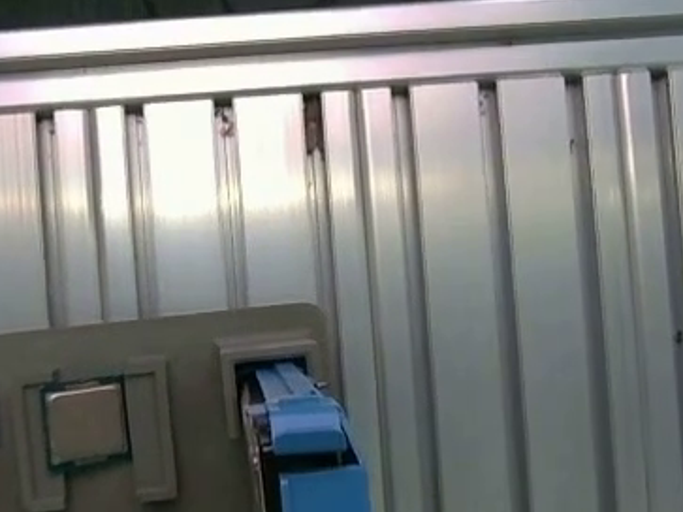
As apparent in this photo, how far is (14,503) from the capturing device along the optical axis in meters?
0.301

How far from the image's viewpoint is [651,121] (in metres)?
0.363

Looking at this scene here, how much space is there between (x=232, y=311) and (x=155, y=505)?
0.293 ft

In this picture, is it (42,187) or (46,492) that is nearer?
(46,492)

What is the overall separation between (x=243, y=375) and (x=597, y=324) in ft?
0.550

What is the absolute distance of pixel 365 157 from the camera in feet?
1.119

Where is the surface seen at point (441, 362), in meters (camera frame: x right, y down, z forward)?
(0.043, 0.048, 0.343)

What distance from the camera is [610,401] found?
355 millimetres

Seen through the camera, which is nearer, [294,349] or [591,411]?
[294,349]

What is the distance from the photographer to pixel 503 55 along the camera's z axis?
351mm

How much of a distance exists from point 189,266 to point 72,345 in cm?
6.1

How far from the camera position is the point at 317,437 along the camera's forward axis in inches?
6.76

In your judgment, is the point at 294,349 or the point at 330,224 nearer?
the point at 294,349

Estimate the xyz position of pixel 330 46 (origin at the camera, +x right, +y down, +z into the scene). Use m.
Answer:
(-0.006, -0.096, 0.344)

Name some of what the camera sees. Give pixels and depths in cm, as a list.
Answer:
- ribbed metal table [542,281]: 35.2 cm
- small square silver chip [87,422]: 29.8 cm

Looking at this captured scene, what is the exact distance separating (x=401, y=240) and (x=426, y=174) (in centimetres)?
3.2

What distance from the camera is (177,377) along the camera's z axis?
31.3 centimetres

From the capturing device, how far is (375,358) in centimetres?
34.0
